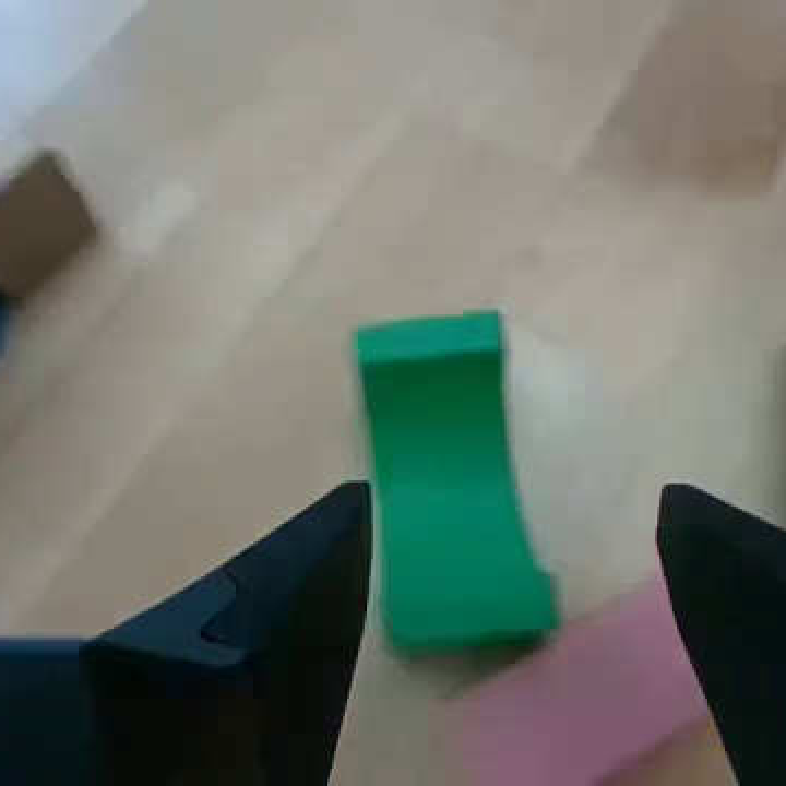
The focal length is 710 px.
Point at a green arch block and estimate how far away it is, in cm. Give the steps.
Location: (448, 481)
Endpoints: (439, 318), (473, 652)
Apparent span = √((473 - 439)² + (652 - 318)²) = 336 px
True span ≈ 6.4 cm
Distance = focal length · true span / apparent span = 710 · 6.4 / 336 = 13.5 cm
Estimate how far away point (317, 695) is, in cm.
7.8
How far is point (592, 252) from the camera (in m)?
0.179
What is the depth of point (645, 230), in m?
0.182
